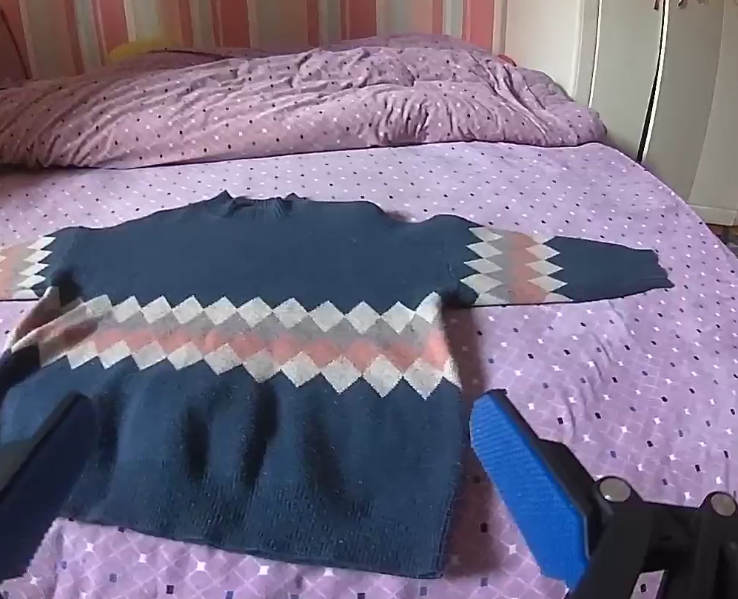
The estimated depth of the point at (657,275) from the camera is 26.0 inches.
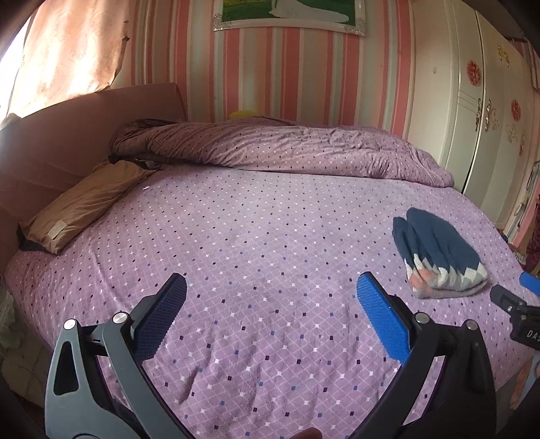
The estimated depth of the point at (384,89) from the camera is 56.3 inches.
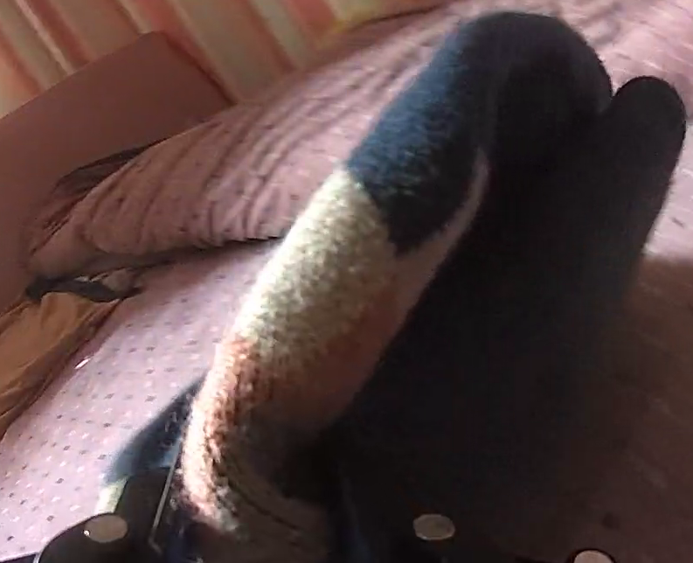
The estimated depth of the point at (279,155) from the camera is 30.0 inches.
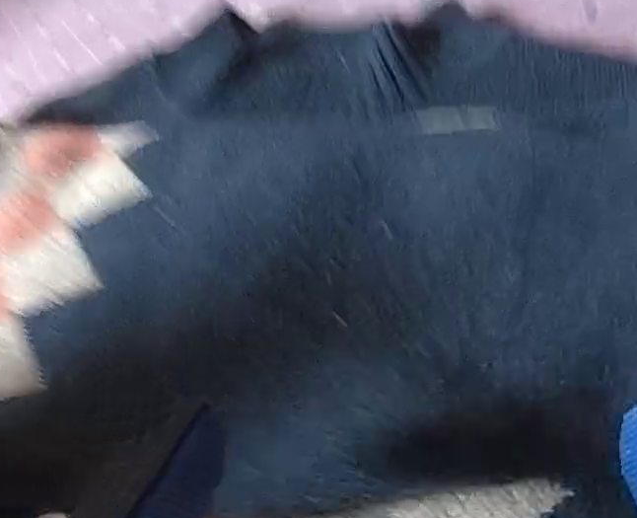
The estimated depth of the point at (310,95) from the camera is 10.3 inches.
